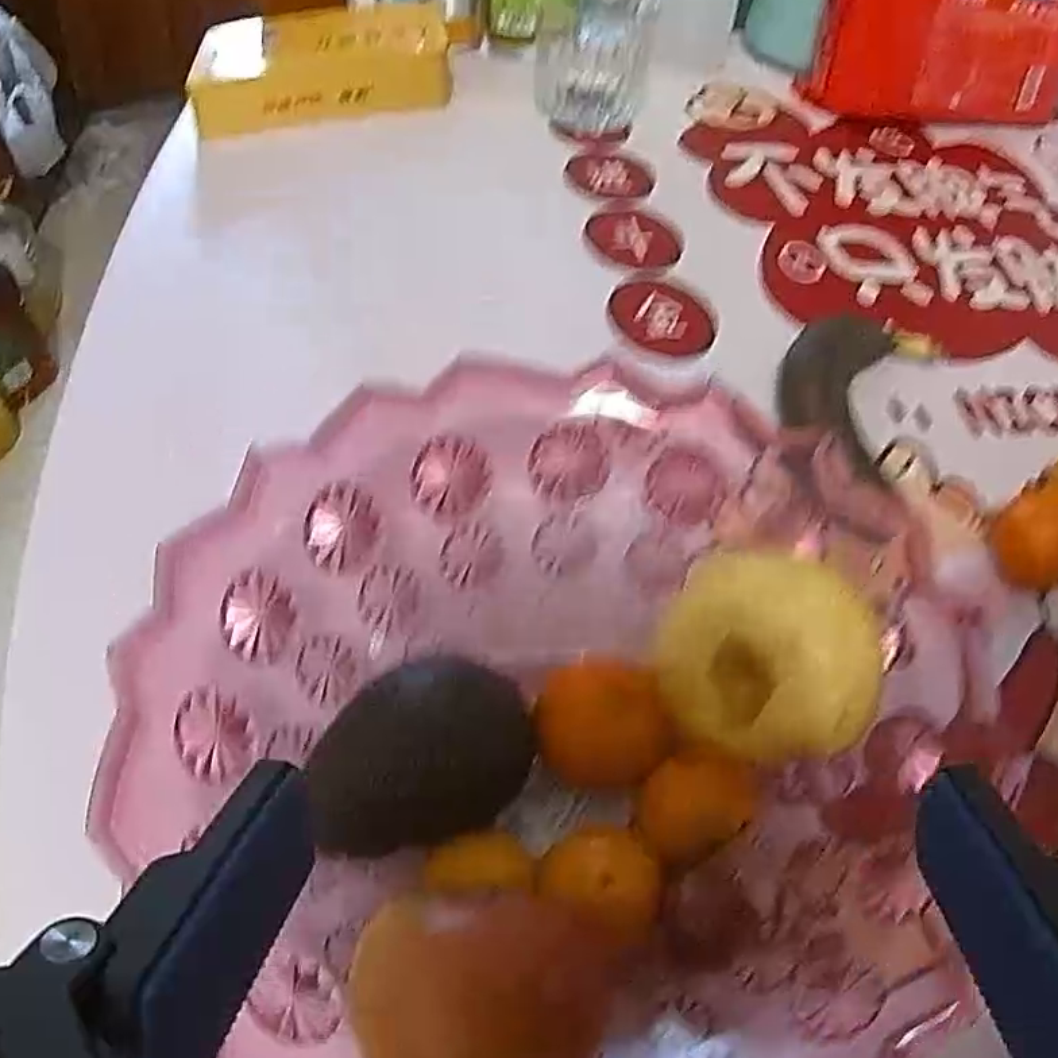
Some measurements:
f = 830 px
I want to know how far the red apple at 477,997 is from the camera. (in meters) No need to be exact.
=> Maybe 0.17 m.
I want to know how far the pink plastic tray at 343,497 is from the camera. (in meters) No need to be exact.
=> Maybe 0.28 m.
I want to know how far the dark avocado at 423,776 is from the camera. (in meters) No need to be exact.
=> Maybe 0.23 m.
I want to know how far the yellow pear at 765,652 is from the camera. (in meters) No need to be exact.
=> Maybe 0.23 m.
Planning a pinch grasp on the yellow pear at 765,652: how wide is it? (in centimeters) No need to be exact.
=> Close to 7 cm.
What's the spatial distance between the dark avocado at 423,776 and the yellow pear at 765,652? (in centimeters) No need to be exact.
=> Somewhere around 10 cm.
